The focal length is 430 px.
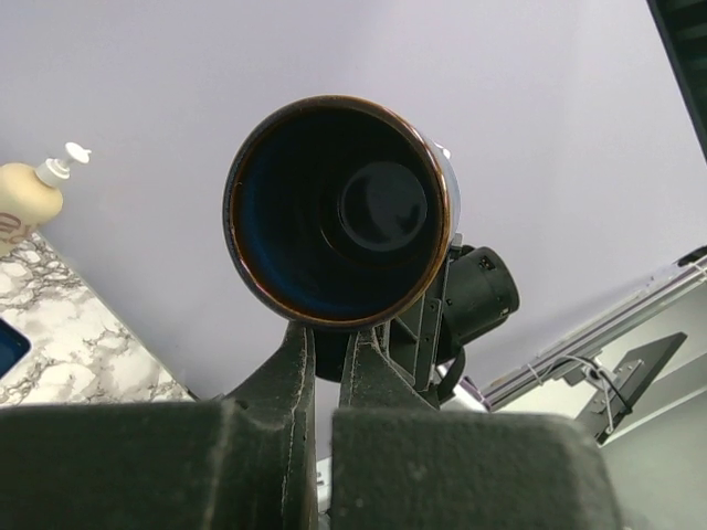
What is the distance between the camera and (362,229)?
0.17m

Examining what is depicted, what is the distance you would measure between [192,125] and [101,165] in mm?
163

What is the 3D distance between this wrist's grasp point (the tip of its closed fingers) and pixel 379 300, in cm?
2.9

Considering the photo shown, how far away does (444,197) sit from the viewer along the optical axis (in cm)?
10.1

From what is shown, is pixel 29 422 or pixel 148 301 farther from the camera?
pixel 148 301

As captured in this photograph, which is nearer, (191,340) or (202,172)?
(202,172)

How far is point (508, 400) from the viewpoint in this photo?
79.4 cm

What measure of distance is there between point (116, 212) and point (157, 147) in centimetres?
13.0

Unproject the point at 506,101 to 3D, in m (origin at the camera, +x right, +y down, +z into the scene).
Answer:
(0.230, -0.260, 0.660)

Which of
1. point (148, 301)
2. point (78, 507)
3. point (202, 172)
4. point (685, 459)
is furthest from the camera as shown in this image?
point (685, 459)

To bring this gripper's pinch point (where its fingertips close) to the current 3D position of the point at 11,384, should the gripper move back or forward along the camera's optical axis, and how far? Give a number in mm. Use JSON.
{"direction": "forward", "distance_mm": 335}

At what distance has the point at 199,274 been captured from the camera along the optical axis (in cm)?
74.3

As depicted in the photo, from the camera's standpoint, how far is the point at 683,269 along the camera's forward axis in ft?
2.44

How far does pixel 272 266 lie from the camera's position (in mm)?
128

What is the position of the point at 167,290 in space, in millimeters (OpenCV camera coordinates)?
(-329, 36, 750)

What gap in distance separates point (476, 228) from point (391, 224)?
0.59 meters

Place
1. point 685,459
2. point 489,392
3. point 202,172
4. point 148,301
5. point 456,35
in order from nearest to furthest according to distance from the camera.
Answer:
point 456,35 < point 202,172 < point 148,301 < point 489,392 < point 685,459

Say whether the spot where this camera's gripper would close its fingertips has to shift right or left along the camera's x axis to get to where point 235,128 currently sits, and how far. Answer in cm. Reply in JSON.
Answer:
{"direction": "left", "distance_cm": 18.1}

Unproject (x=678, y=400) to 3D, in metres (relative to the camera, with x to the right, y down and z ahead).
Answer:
(1.910, 0.770, 2.534)

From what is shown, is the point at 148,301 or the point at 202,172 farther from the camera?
the point at 148,301

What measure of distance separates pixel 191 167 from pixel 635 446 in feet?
9.79

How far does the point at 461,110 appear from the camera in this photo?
0.66 m

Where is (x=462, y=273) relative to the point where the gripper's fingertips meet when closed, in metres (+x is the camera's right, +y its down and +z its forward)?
(0.083, -0.017, 0.164)

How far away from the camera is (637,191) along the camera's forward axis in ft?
2.32

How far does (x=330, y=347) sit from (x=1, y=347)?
22.37 inches

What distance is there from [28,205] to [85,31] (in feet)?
0.96

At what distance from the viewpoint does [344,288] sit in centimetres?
14.0
